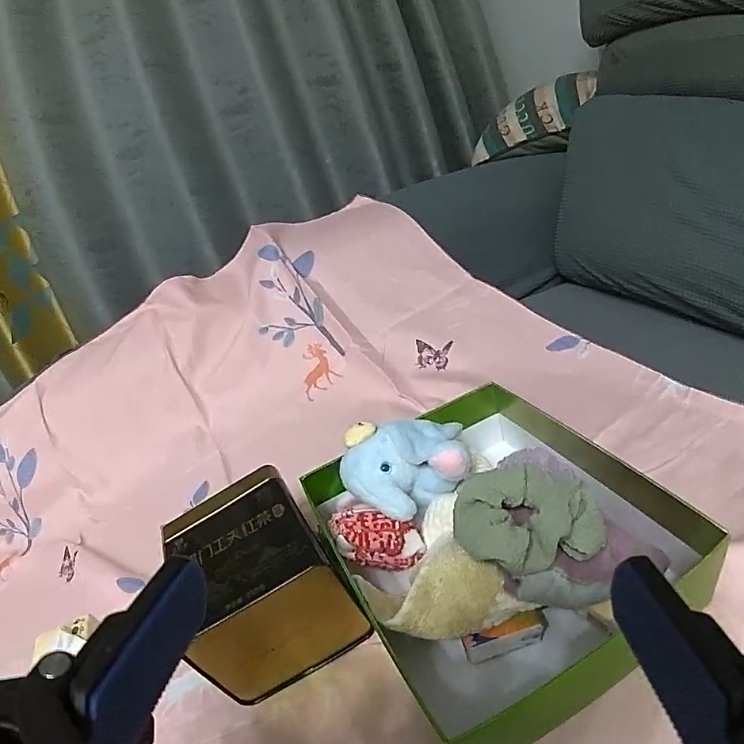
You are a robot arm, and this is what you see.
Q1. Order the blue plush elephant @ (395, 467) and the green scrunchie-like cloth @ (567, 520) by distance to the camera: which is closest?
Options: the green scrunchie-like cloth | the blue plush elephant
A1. the green scrunchie-like cloth

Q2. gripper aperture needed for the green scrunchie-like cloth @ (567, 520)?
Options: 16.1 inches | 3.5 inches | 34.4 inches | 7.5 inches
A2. 3.5 inches

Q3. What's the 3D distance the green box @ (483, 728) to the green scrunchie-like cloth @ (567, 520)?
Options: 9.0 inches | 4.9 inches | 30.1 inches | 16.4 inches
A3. 4.9 inches

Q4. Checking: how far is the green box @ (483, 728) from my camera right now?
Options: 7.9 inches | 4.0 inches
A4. 7.9 inches

